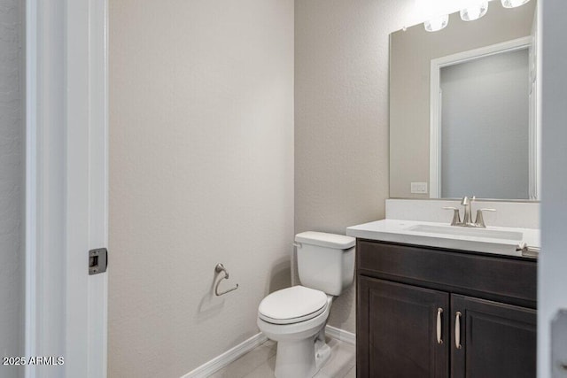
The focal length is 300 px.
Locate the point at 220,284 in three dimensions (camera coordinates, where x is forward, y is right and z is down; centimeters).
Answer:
(183, -38, 57)

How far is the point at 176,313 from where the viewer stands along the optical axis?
160 centimetres

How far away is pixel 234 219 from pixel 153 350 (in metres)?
0.80

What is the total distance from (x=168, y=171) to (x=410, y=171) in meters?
1.39

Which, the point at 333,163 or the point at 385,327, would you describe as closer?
the point at 385,327

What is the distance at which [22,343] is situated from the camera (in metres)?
0.68

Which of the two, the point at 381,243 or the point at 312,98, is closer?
the point at 381,243

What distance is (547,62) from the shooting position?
229 millimetres

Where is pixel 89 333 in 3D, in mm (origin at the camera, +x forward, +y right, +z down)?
(731, -465, 347)

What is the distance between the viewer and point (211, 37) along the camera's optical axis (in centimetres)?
174

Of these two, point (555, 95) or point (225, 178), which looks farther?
point (225, 178)

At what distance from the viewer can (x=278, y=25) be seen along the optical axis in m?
2.23

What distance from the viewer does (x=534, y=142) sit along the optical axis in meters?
1.46

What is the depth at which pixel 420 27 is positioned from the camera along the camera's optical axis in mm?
1813

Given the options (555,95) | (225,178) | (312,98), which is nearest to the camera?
(555,95)

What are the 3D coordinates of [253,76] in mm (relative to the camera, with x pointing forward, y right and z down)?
(2033, -198, -751)

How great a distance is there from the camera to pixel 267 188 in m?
2.16

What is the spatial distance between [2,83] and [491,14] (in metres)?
2.05

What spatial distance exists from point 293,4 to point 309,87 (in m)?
0.67

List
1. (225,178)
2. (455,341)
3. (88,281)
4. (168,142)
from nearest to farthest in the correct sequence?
1. (88,281)
2. (455,341)
3. (168,142)
4. (225,178)

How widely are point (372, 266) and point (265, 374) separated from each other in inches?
37.1

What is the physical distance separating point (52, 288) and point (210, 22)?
5.16 feet

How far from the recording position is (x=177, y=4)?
1.56m
